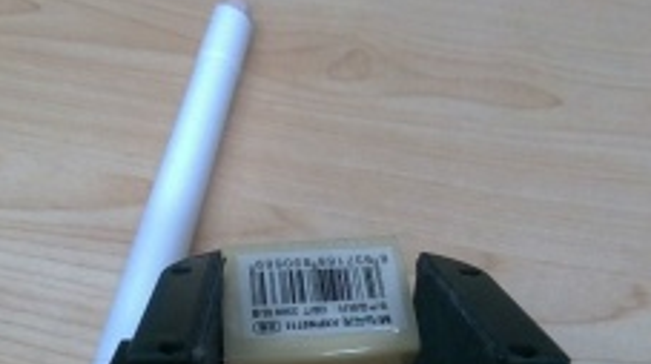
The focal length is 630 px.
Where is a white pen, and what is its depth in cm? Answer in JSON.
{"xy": [187, 173], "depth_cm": 15.0}
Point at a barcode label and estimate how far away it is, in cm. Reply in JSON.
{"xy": [325, 308], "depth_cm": 8.8}
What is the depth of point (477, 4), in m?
0.194
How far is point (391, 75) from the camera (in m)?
0.179
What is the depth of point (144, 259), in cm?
13.8
